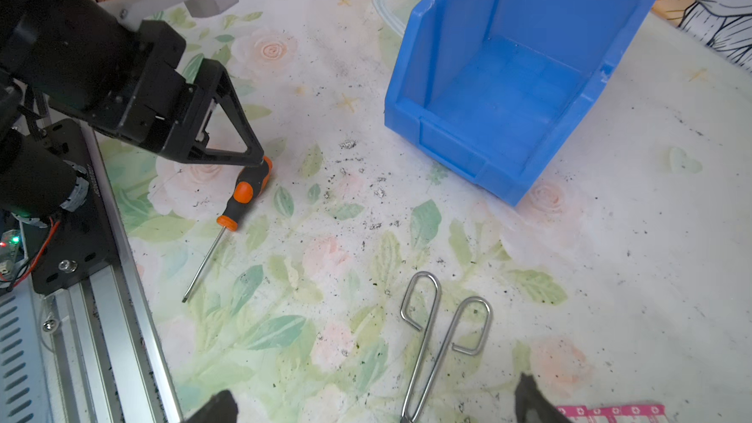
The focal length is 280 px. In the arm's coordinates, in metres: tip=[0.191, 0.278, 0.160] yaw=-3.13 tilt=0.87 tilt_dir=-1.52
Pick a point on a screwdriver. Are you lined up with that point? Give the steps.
Screwdriver: at (252, 179)
Going straight down, the gripper lands at: (381, 382)
Offset right in the image: about -0.125 m
Offset up in the image: about 0.172 m
Image right, in the arm's axes = (cos(yaw), sin(yaw)) = (cos(-3.13), sin(-3.13)) = (-1.000, -0.012)
Image up, in the arm's axes = (-sin(yaw), cos(yaw)) = (0.012, -1.000)
Move = offset right * image right + offset up * image up = -0.125 * (-1.000, -0.012) + 0.172 * (0.012, -1.000) = (0.127, -0.170) m
Target = tip + move = (0.191, 0.278) + (0.127, -0.170) = (0.318, 0.108) m
Distance to move = sqrt(0.127^2 + (-0.170)^2) = 0.212 m
Lined up (within 0.02 m)? 0.212 >= 0.02, so no
